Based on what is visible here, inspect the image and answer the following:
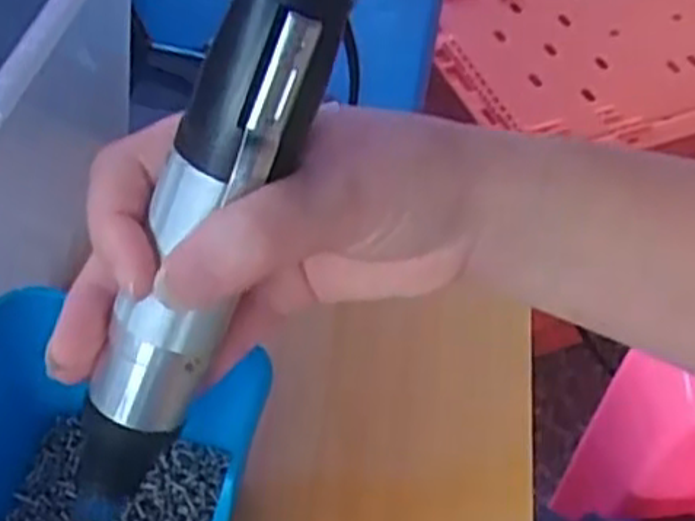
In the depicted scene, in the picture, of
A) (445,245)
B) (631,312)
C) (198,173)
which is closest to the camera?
(198,173)

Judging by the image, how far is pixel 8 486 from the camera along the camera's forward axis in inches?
14.25

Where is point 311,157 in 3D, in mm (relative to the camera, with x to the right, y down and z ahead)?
(-10, -27, 254)

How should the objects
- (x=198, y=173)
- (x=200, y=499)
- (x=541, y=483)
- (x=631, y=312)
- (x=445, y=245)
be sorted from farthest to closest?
(x=541, y=483) > (x=200, y=499) > (x=631, y=312) > (x=445, y=245) > (x=198, y=173)

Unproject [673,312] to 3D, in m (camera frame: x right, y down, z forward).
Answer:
(0.107, 0.017, 0.319)

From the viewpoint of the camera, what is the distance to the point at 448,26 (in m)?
1.086

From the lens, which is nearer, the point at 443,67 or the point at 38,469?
the point at 38,469

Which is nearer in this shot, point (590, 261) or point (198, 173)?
point (198, 173)

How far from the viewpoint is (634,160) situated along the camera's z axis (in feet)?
1.037

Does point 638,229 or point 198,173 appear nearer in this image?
point 198,173

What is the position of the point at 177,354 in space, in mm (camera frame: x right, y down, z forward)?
(-48, 26, 267)

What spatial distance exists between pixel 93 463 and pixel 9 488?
0.094m

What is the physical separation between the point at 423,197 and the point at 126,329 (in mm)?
91

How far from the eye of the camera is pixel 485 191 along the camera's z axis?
0.271 metres

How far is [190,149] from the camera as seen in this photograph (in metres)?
0.246

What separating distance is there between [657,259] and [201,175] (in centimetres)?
15.1

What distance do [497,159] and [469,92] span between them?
0.707 m

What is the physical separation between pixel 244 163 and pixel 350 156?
1.27 inches

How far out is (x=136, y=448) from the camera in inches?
11.12

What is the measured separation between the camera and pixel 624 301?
314 mm

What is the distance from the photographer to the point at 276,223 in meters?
0.236

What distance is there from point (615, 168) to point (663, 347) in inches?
2.56

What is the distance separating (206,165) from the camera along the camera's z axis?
246 millimetres
